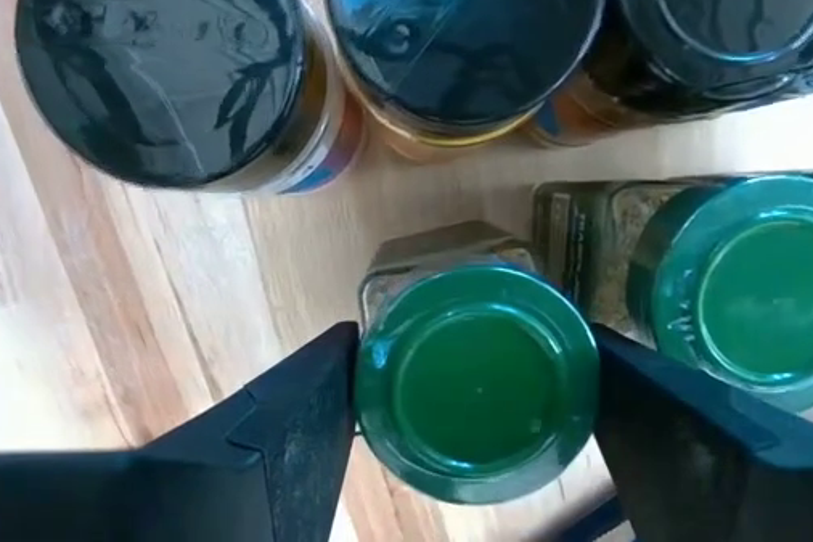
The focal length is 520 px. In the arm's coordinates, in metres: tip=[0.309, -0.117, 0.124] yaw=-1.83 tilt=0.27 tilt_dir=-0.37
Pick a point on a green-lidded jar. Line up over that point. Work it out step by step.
Green-lidded jar: pixel (477, 383)
Spot straight below the gripper: (473, 344)
Gap right in the picture ≈ -0.002 m
Gap up in the picture ≈ -0.001 m
Picture right, in the arm's axes = (cos(yaw), sin(yaw)) = (cos(-1.83), sin(-1.83)) = (-0.256, -0.967)
Picture up, in the arm's axes = (-sin(yaw), cos(yaw)) = (0.967, -0.256)
Move = gap right * picture right + gap up * picture up = -0.002 * (-0.256, -0.967) + (-0.001) * (0.967, -0.256) = (0.000, 0.002) m
New position = tip + move = (0.309, -0.117) + (0.000, 0.002) = (0.309, -0.115) m
Length of the move = sqrt(0.000^2 + 0.002^2) = 0.002 m
Already lined up (within 0.02 m)? 0.002 < 0.02, so yes
